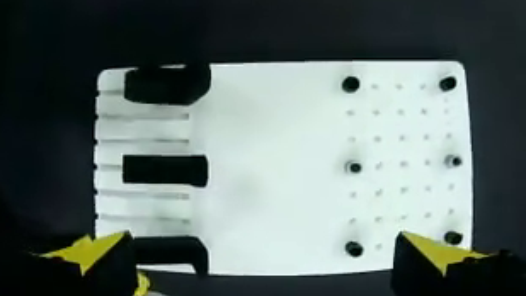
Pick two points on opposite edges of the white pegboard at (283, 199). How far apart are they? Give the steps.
Physical size ≈ 15.6 cm
Endpoints: (281, 63), (285, 274)
Size in pixels = √((285 − 281)² + (274 − 63)²) = 211 px
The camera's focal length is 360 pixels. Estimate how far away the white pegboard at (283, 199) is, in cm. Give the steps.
Depth = focal length × physical size / size in pixels = 360 × 15.6 / 211 = 26.6 cm
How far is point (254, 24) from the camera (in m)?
0.278
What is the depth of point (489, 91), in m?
0.265
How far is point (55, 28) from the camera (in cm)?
28.3
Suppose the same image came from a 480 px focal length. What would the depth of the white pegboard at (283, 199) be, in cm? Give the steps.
Depth = focal length × physical size / size in pixels = 480 × 15.6 / 211 = 35.5 cm
